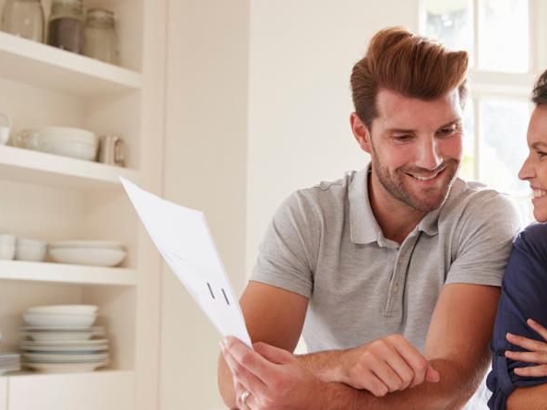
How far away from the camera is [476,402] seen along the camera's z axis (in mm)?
1970

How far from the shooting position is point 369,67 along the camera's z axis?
2.06 meters

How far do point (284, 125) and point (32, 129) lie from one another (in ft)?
2.95

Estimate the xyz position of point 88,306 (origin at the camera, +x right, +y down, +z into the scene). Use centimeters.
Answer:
(-66, 37, 333)

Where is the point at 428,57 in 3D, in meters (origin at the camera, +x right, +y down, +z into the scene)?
(0.34, -0.32, 1.96)

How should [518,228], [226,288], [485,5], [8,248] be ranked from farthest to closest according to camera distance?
[485,5] → [8,248] → [518,228] → [226,288]

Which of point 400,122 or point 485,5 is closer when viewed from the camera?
point 400,122

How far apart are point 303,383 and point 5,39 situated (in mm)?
2103

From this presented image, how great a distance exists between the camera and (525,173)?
170 cm

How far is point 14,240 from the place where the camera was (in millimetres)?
3167

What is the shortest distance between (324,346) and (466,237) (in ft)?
1.49

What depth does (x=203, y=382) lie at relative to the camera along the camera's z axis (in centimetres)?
331

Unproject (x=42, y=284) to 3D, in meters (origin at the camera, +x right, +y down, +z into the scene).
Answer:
(-0.86, 0.30, 3.46)

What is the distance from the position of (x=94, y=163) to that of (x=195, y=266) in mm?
2186

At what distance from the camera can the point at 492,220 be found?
1.86 m

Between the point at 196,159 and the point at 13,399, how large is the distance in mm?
1053

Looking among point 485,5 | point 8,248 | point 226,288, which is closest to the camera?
point 226,288

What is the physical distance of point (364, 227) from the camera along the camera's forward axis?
2023mm

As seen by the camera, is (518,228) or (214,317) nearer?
(214,317)

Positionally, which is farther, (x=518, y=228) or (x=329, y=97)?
(x=329, y=97)

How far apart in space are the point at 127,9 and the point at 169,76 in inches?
12.0

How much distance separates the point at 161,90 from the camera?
3.58m

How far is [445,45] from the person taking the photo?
207cm
